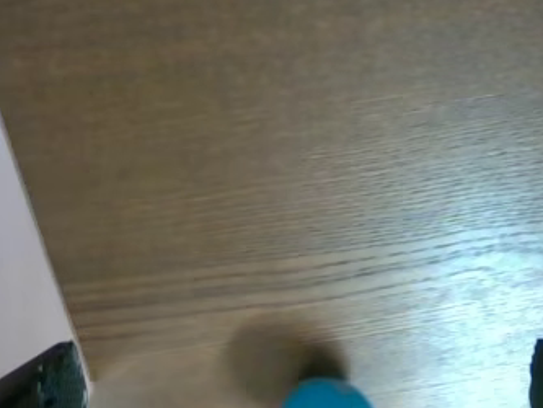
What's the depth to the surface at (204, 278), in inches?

about 10.8 in

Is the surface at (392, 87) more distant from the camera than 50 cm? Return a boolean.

false

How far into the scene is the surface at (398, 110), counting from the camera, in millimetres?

about 242 mm

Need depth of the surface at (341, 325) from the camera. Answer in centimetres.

about 29.0 cm

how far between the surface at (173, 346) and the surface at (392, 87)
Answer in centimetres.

about 17.6 cm

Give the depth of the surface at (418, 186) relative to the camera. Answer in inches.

about 10.2 in

